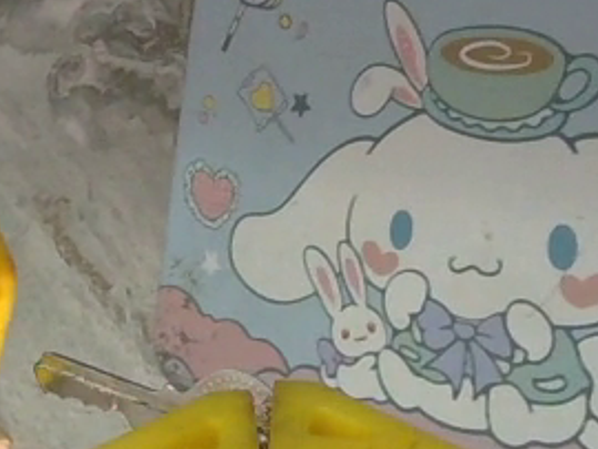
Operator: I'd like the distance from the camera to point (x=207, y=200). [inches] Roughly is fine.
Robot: 9 in, roughly.
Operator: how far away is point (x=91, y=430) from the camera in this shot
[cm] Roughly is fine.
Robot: Around 36 cm.
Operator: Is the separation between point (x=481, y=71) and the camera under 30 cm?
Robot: Yes.
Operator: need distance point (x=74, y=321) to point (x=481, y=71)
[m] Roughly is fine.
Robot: Roughly 0.25 m.
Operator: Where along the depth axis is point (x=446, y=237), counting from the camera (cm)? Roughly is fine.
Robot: The depth is 18 cm.
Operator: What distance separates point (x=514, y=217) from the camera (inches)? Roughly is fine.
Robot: 7 in from the camera.
